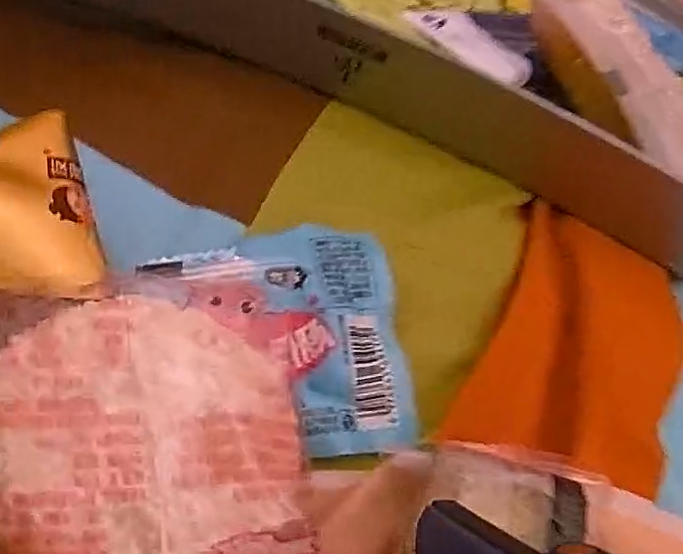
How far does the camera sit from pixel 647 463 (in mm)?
193

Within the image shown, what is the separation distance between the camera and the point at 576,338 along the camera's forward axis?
0.217 meters

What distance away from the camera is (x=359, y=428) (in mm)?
191

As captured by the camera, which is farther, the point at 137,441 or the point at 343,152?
the point at 343,152

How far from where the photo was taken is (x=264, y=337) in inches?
7.45

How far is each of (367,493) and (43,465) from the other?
0.080m

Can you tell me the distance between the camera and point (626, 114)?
251 millimetres

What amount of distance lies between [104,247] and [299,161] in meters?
0.067

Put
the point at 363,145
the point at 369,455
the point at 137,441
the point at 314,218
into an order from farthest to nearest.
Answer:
the point at 363,145 > the point at 314,218 > the point at 369,455 > the point at 137,441

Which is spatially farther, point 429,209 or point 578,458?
point 429,209

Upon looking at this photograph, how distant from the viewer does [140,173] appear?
213mm

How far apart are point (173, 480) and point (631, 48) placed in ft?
0.698

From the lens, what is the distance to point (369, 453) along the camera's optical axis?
0.624 feet

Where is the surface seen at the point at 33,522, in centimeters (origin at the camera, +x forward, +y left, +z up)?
(12.8, 5.8, -4.8)

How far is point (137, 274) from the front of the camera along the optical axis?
17.6cm

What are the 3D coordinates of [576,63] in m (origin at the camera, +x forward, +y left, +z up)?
(0.254, -0.088, 0.077)

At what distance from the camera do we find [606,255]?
24.3 cm

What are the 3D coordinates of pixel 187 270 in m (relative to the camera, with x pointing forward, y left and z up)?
(0.195, 0.041, 0.002)

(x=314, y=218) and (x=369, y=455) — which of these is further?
(x=314, y=218)

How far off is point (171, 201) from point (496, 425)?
0.366ft

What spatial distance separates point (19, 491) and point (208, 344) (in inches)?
2.09

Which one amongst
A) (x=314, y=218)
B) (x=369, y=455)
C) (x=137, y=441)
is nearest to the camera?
(x=137, y=441)

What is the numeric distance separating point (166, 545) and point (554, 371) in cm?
12.6
